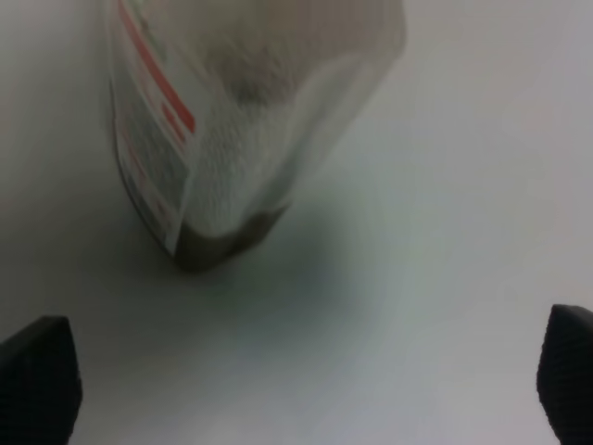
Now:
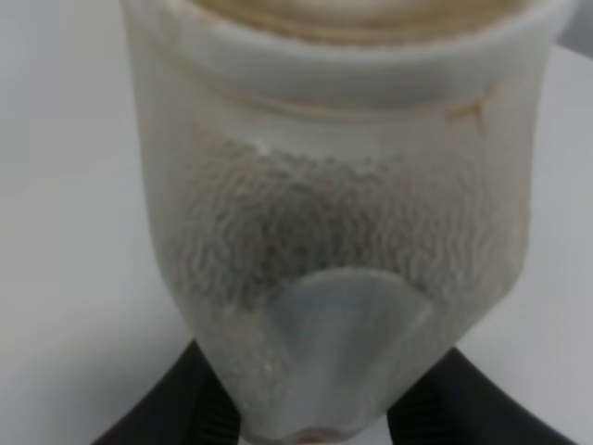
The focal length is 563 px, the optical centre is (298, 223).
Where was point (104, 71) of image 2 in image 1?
out of view
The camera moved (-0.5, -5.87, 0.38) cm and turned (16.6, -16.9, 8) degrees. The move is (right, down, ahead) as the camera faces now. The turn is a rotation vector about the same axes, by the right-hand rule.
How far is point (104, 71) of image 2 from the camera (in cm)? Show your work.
In image 1: out of view, so can't triangulate
Depth ≈ 35.0 cm
